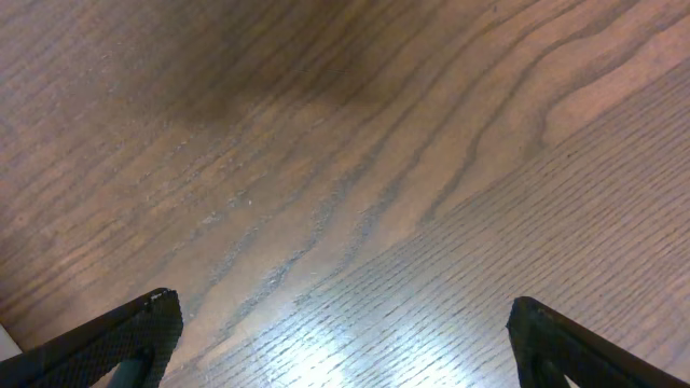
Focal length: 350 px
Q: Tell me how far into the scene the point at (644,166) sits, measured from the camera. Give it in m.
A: 0.187 m
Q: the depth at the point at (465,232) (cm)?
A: 18.9 cm
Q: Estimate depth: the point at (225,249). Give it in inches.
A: 7.3 in
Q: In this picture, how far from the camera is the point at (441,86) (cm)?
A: 18.0 cm
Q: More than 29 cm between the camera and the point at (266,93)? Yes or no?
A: no
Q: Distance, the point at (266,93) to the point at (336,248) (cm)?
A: 8.8 cm
